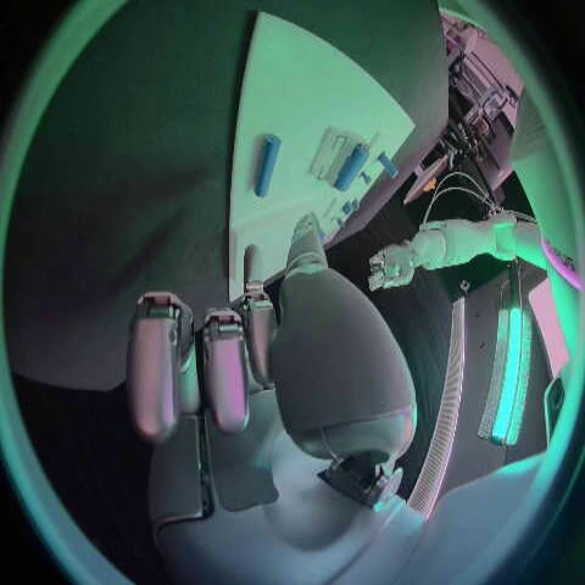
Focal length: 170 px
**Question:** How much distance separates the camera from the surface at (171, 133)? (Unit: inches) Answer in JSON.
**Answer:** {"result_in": 2.8}

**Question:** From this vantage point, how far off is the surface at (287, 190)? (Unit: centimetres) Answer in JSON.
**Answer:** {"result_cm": 19.6}

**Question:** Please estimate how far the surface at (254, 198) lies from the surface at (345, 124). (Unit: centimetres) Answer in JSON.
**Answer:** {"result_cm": 13.4}

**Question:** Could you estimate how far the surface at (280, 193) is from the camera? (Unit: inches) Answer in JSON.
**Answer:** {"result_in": 7.6}

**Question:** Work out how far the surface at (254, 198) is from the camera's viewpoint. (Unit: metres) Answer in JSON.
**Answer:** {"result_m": 0.170}

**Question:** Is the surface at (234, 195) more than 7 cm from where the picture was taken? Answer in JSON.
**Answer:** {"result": true}

